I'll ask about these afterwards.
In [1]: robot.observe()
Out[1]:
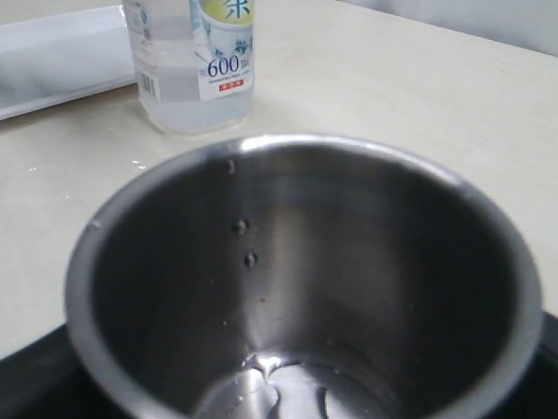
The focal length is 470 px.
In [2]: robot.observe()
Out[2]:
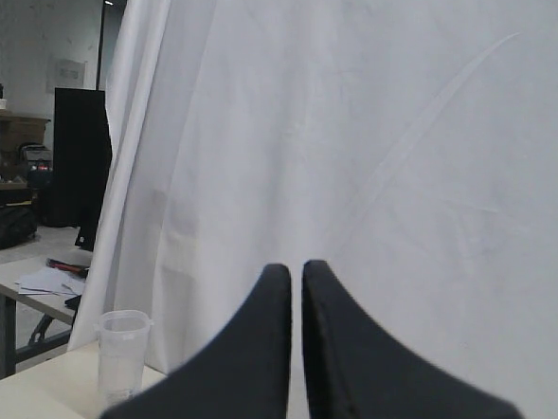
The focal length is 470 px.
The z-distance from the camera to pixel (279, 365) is 7 centimetres.
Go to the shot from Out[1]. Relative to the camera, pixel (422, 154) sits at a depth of 26 centimetres.
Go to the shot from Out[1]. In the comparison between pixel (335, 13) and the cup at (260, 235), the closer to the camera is the cup at (260, 235).
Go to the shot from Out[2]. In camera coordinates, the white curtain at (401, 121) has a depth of 71 centimetres.
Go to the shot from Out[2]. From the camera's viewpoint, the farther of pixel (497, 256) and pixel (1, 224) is pixel (1, 224).
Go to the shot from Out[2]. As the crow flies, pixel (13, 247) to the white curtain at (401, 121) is 358 centimetres.
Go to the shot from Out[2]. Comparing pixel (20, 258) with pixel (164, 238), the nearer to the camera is pixel (164, 238).
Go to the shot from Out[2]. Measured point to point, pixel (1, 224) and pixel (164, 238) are 317 centimetres apart.
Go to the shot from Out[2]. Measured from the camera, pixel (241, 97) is 81 centimetres away.
